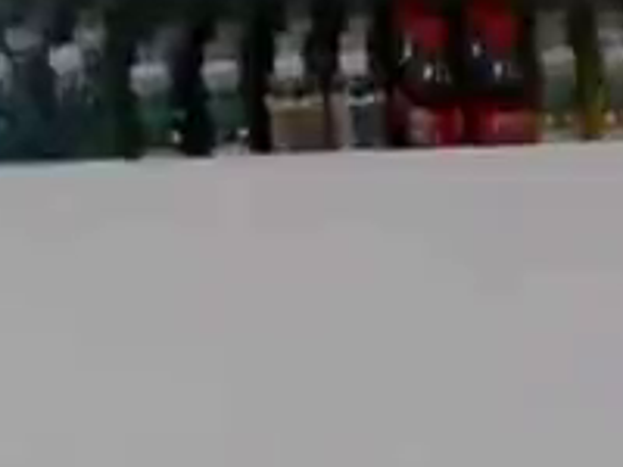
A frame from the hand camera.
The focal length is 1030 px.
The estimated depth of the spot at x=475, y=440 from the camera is 26.7 centimetres.
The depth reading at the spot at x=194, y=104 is 119.8 centimetres.
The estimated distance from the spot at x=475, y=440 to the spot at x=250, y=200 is 16.4 centimetres.
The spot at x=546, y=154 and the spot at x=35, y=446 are 22.4 centimetres apart.
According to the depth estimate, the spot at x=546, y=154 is 41.4 centimetres from the camera.
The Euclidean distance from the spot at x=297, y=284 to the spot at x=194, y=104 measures 87.2 centimetres.
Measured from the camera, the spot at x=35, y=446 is 29.1 centimetres away.
